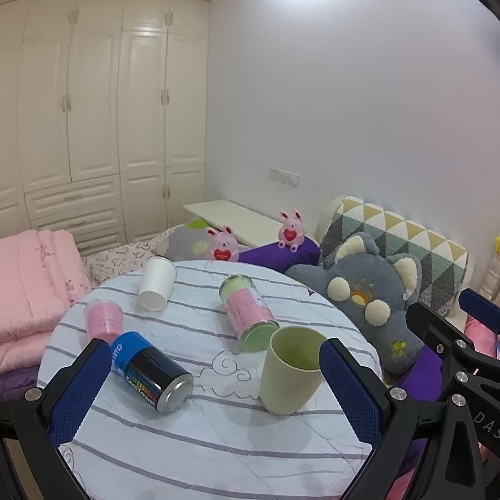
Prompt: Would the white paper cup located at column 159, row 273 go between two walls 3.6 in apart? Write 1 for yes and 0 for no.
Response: 1

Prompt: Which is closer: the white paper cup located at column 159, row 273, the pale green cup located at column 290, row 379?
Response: the pale green cup

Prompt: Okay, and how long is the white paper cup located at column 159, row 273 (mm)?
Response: 106 mm

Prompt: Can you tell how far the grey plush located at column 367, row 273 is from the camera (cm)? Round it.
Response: 79 cm

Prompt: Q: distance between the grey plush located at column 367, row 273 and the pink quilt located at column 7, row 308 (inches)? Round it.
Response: 51 in

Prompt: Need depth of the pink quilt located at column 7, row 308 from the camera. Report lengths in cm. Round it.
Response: 65 cm

